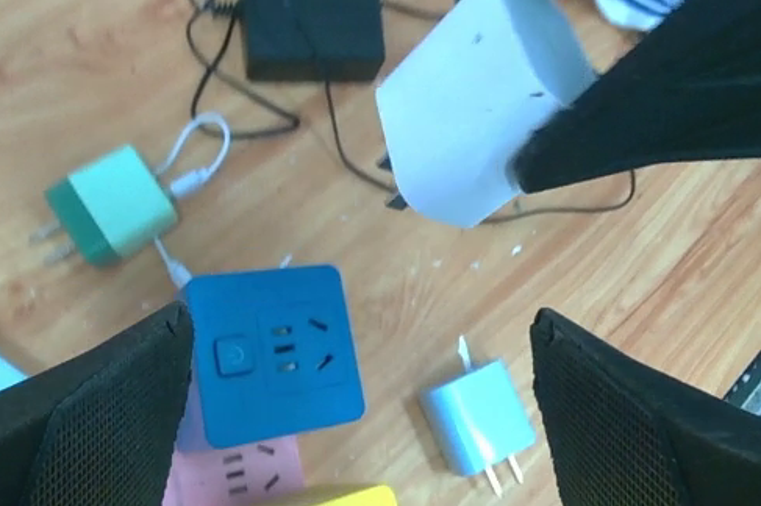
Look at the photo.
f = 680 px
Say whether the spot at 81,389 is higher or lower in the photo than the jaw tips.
Lower

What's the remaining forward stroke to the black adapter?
214 mm

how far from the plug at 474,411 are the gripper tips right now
182 mm

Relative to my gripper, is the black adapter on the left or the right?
Left

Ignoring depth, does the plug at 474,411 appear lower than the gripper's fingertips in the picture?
Yes

